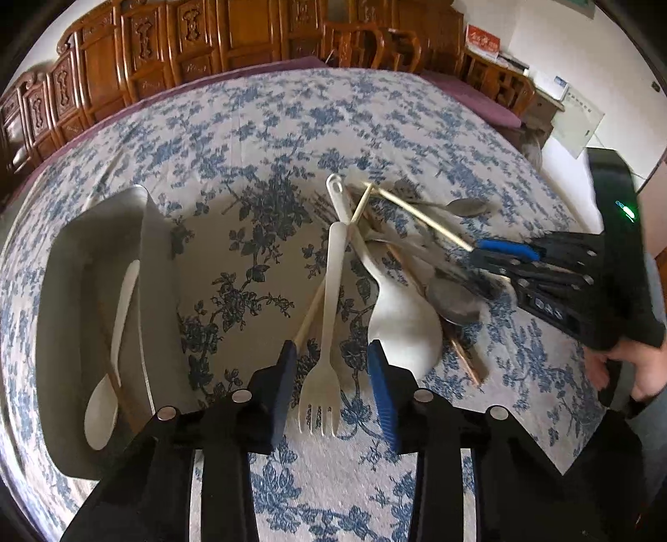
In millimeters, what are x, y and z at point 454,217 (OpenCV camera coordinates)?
(121, -66, 230)

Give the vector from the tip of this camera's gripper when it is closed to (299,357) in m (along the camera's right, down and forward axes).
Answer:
(-0.021, 0.012, 0.028)

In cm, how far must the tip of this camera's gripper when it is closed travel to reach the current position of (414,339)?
5.1

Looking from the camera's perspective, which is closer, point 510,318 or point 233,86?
point 510,318

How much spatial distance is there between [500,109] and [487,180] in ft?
3.112

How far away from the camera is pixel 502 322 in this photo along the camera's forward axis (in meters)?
0.180

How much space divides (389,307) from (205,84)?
104.5cm

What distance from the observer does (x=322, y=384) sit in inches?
5.90

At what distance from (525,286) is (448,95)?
0.567 m

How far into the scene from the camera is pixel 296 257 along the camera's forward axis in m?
0.193

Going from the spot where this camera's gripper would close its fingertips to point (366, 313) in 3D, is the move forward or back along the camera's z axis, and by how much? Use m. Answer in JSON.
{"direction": "forward", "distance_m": 0.046}

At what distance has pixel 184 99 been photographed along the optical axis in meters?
0.353

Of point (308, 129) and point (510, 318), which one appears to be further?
point (308, 129)

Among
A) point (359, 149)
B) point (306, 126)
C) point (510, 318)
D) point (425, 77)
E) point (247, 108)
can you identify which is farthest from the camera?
point (425, 77)

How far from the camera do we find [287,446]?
0.429ft

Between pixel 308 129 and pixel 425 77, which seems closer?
pixel 308 129

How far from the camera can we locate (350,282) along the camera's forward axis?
186 mm

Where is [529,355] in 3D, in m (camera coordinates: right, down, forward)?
(0.169, 0.062, 0.167)

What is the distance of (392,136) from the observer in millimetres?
293

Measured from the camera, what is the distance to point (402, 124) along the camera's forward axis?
1.040 ft

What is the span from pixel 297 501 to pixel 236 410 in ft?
0.336

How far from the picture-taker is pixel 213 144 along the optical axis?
0.863ft

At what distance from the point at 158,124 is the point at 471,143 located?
20.65 inches

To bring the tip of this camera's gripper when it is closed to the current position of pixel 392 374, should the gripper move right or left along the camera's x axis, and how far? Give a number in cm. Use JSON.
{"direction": "right", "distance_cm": 2.3}

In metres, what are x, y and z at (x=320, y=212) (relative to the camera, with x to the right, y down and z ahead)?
(-0.011, -0.061, 0.216)

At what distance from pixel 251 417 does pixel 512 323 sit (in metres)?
0.212

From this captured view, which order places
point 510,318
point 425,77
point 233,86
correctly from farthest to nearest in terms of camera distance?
point 425,77, point 233,86, point 510,318
